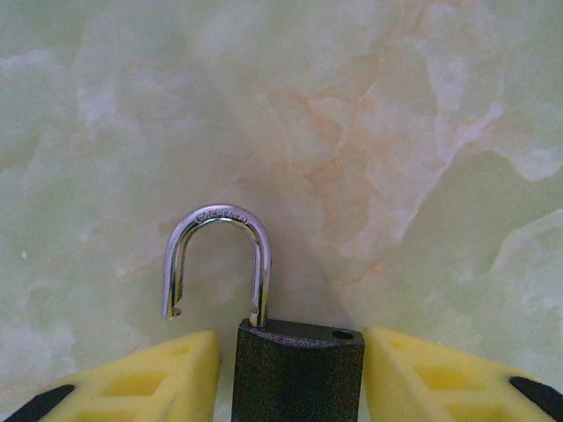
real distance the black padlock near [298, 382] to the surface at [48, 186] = 8.5 centimeters.
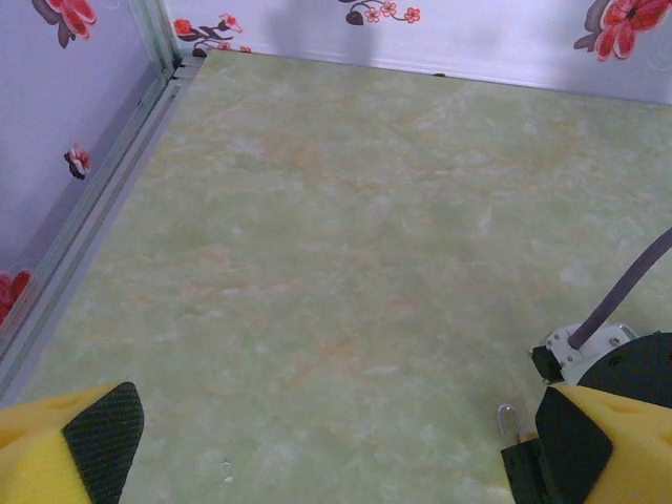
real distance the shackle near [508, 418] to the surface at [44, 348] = 41.2 centimeters.
